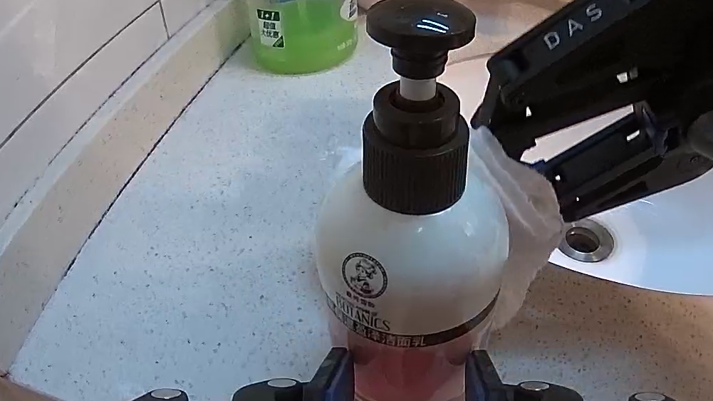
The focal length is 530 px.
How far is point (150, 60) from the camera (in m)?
0.32
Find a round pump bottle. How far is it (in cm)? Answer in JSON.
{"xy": [412, 236], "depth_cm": 11.7}
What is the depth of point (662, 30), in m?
0.14
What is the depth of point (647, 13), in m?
0.13
